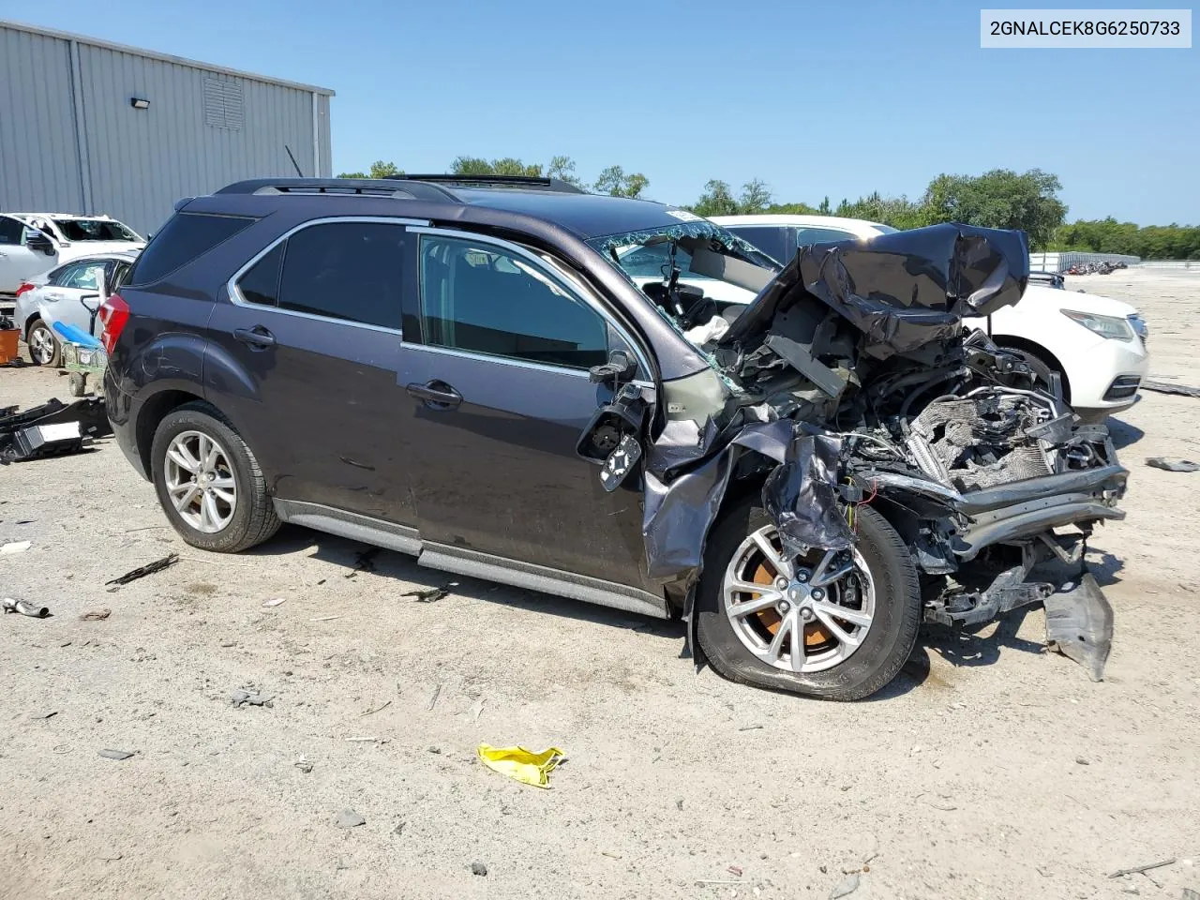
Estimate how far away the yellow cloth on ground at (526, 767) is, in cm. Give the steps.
Opposite edges: (477, 754), (564, 758)
Actual size ≈ 30.6 cm
Size in the image = sqrt((564 - 477)^2 + (758 - 754)^2) = 87 px
Focal length ≈ 960 px
Depth = focal length * actual size / size in the image = 960 * 30.6 / 87 = 337.7 cm
